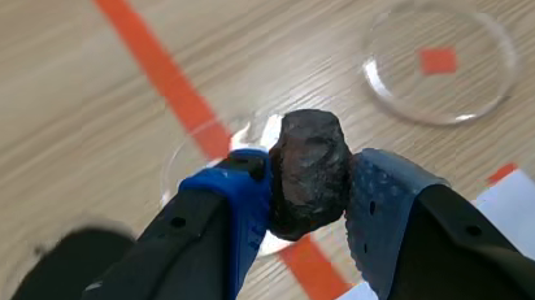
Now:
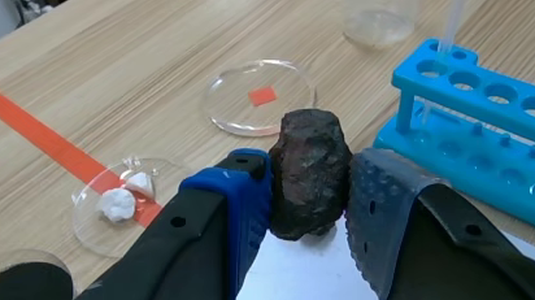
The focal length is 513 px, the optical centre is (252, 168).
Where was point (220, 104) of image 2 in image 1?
[379, 58]
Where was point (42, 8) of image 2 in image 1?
out of view
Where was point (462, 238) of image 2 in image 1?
on the gripper
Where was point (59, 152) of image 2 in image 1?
[162, 75]
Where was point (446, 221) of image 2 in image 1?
on the gripper
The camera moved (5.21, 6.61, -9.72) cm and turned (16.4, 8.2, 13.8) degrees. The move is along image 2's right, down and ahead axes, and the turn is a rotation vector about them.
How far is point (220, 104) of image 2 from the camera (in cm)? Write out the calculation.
Same point in image 1: (379, 58)
Lens distortion: small
Corrected for the turn = (379, 58) rotated by (-16.4, -8.2, -13.8) degrees = (290, 189)
Shift in y = 189 - 104 = 85 px
Pixels from centre = 189 - 168 = 21 px
Depth = (focal length * move down - pixels from centre * move ahead) / shift = (513 * 6.61 - 21 * (-9.72)) / 85 = (3390.93 - (-204.12)) / 85 = 3595.05 / 85 = 42.3 cm
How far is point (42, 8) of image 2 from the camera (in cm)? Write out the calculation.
Same point in image 1: out of view, so can't triangulate
Depth by eye: about 187.0 cm
